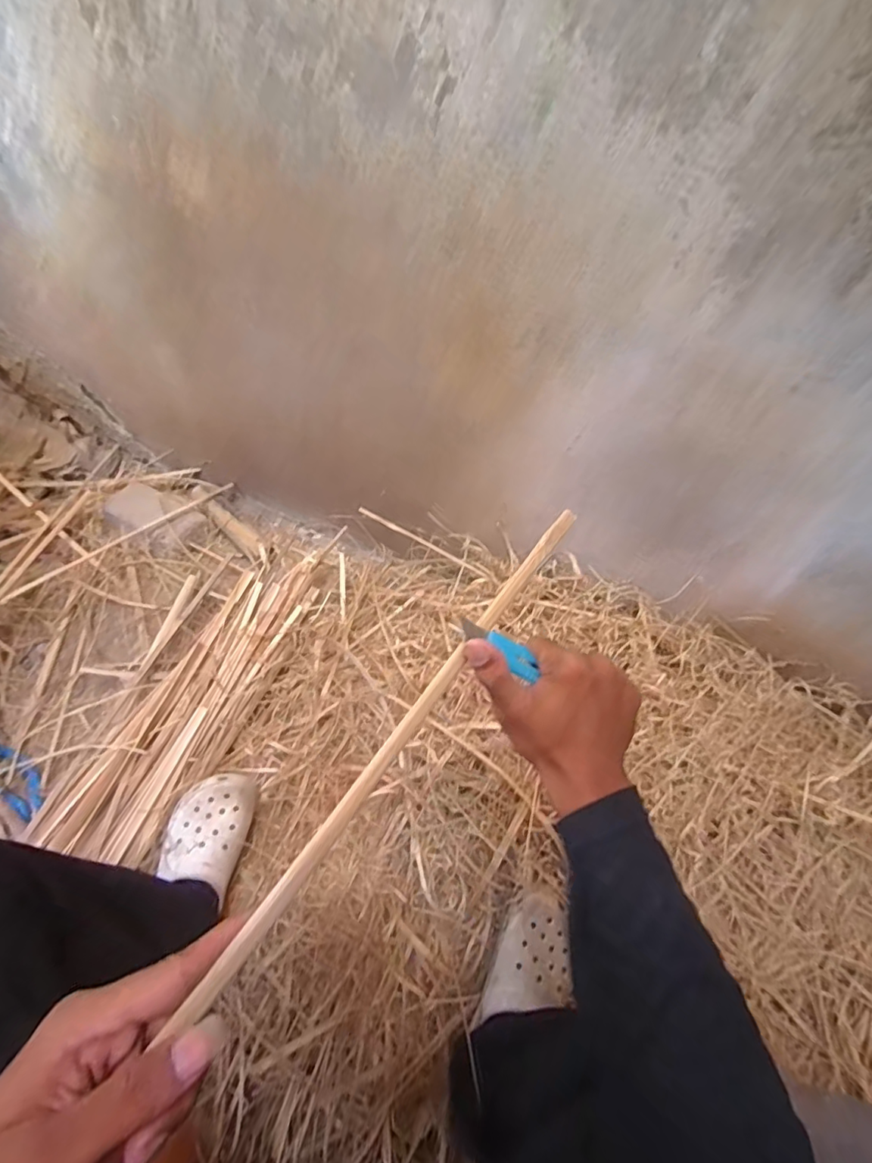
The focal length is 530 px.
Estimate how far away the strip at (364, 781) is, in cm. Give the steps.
Endpoints: (574, 515), (174, 1035)
Real size ≈ 39.3 cm
Apparent size = sqrt((574 - 174)^2 + (1035 - 515)^2) = 656 px
Distance = focal length * real size / apparent size = 530 * 39.3 / 656 = 31.8 cm
